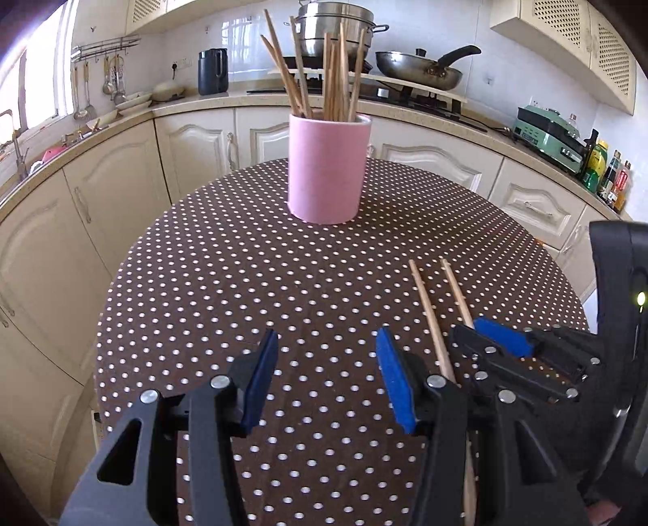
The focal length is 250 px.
The camera is separated from the pink holder at (326, 168) by 21.7cm.
The depth of the spot at (375, 372) is 15.1cm.
From the viewpoint of this photo, the spot at (495, 438) is 4.8cm away.
The direct distance between the pink holder at (326, 168) and the dotted tablecloth at (227, 283) works out to 13.5cm.
The camera sees the dotted tablecloth at (227, 283) at a depth of 19.3cm.
Looking through the camera, the spot at (466, 368) is about 15.3cm away.
